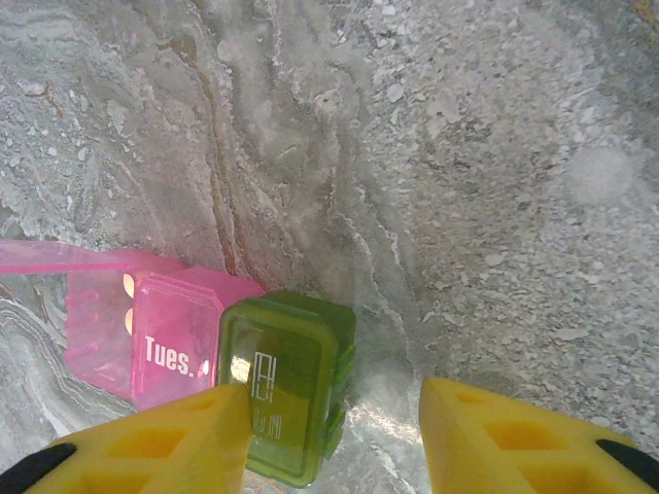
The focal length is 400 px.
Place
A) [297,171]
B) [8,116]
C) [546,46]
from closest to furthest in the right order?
[546,46], [297,171], [8,116]

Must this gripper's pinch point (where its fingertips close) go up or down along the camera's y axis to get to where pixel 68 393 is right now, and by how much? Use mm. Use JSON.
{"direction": "down", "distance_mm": 23}

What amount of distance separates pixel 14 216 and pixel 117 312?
84 mm

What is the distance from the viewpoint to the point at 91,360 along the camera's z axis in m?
0.118

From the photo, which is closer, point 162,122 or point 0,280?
point 162,122

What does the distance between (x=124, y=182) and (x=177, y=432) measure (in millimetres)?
94

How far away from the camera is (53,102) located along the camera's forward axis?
14.2 centimetres

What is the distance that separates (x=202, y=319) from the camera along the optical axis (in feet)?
0.327

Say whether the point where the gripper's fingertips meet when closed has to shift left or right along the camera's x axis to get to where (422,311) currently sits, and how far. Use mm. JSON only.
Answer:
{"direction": "right", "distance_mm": 22}

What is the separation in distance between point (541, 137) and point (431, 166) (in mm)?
24

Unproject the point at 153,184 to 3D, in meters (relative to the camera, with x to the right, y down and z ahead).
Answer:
(-0.057, -0.020, 0.129)

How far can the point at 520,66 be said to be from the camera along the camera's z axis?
8.6 cm

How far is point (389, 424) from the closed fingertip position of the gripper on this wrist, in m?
0.024

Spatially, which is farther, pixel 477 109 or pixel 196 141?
pixel 196 141

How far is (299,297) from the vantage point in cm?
10.6

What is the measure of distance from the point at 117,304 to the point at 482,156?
10.4 cm

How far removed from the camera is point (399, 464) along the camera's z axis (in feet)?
0.355

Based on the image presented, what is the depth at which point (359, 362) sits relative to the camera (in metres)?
0.109

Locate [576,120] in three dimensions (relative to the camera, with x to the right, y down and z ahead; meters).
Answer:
(0.051, -0.026, 0.083)

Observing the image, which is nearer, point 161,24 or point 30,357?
point 161,24

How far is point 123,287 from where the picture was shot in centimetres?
11.4

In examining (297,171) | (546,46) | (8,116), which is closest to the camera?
(546,46)

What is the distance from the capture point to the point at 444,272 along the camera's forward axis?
9.7 cm

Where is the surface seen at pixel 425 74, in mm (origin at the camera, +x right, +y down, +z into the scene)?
(22, -40, 93)

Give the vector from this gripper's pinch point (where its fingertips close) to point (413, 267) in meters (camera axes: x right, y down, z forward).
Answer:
(0.019, -0.031, 0.007)

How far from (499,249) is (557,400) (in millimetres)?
37

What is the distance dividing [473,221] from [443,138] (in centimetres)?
2.1
